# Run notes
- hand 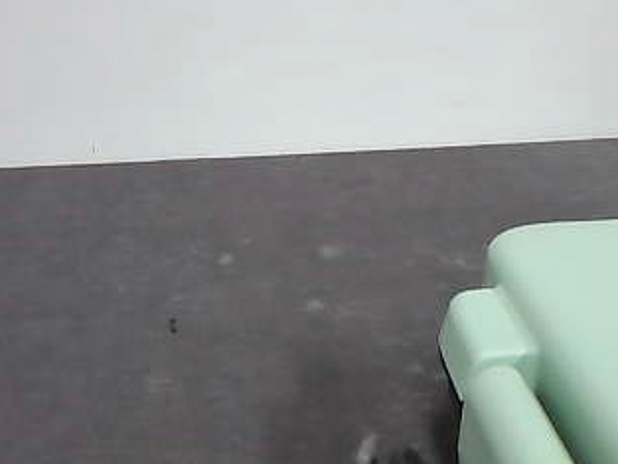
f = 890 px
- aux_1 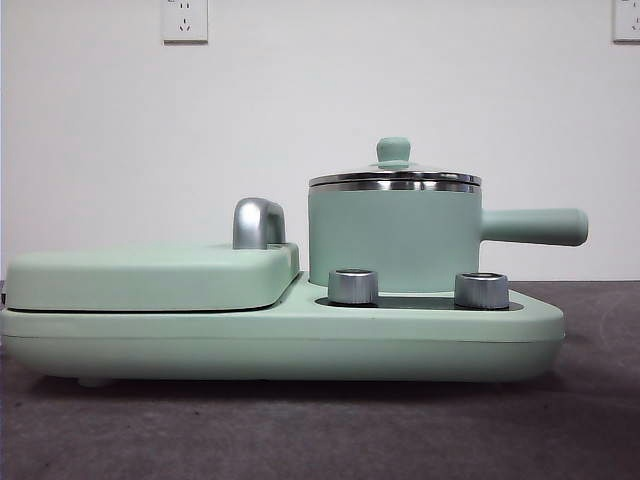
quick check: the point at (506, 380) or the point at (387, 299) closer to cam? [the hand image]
The point at (506, 380)
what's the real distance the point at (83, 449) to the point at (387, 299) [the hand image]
18.6 cm
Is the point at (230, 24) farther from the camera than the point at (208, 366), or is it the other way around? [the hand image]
The point at (230, 24)
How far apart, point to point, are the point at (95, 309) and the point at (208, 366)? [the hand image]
9.1 cm
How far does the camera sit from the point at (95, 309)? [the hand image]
49.3 cm
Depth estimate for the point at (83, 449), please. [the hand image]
37.9 cm
